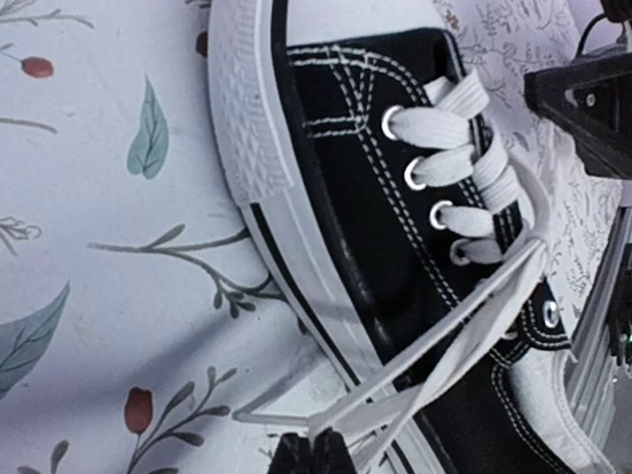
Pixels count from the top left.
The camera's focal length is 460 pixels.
Prompt: Please compare the point at (387, 218) and the point at (604, 358) and say which is nearer to the camera.
A. the point at (387, 218)
B. the point at (604, 358)
Response: A

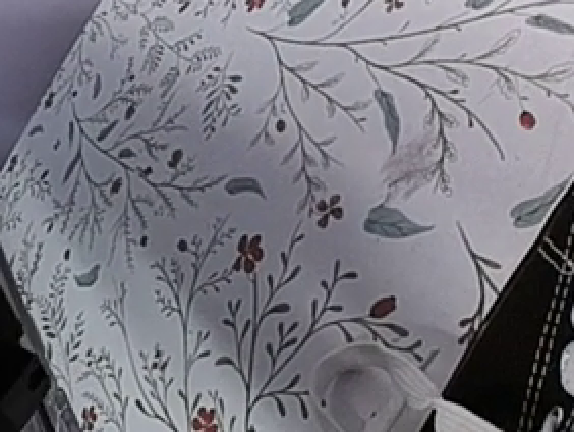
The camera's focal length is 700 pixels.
Prompt: Please compare the point at (458, 127) and the point at (448, 363) and say which is nearer to the camera.
A. the point at (448, 363)
B. the point at (458, 127)
Response: A

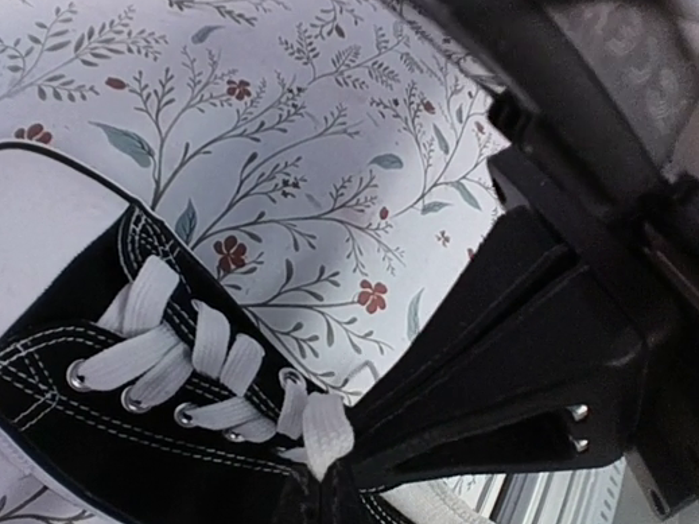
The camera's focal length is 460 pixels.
Prompt: Please compare the point at (643, 511) and the point at (121, 430) and say which is nearer to the camera.
A. the point at (643, 511)
B. the point at (121, 430)
Response: B

